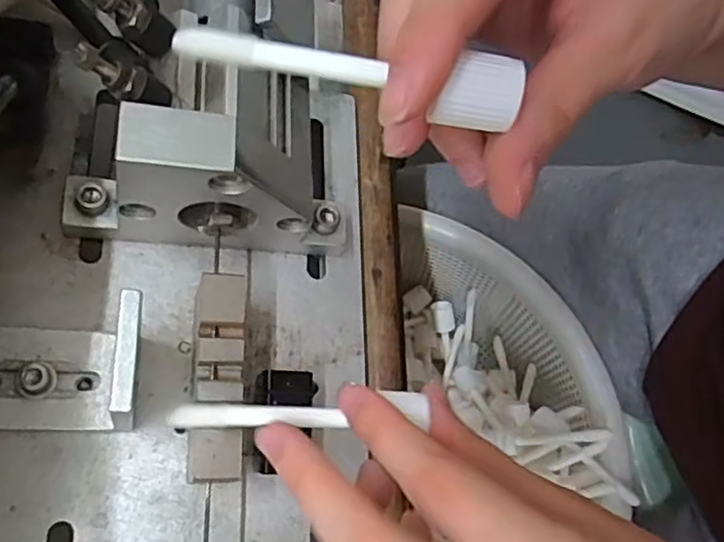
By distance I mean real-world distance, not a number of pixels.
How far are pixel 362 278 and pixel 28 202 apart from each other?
136mm

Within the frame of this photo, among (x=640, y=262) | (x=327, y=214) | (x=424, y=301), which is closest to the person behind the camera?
(x=327, y=214)

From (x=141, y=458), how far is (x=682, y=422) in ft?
1.092

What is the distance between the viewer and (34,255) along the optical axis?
242 millimetres

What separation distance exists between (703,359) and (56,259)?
0.378 meters

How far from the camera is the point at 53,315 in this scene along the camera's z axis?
237mm

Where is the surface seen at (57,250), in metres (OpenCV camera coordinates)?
(-0.116, -0.008, 0.245)

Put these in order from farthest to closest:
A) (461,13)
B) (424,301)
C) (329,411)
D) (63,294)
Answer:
(424,301)
(63,294)
(329,411)
(461,13)

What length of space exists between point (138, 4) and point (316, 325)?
0.135 m

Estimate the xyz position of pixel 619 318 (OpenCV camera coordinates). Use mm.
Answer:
(172, 32, 442)

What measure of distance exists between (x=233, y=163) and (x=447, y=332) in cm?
35.9

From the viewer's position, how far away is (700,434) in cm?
40.6

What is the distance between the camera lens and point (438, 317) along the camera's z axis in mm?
532

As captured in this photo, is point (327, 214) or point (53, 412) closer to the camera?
point (53, 412)

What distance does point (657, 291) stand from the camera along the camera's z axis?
1.385ft

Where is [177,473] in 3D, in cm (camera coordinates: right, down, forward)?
(-6.7, 7.3, 23.4)

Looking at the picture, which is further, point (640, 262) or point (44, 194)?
point (640, 262)

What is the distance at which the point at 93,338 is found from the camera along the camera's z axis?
23.4cm

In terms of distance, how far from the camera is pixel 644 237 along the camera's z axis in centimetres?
43.1

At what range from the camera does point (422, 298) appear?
547 millimetres

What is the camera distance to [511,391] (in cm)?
53.1

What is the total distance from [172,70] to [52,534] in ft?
0.532

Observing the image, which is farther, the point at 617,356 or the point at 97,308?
the point at 617,356
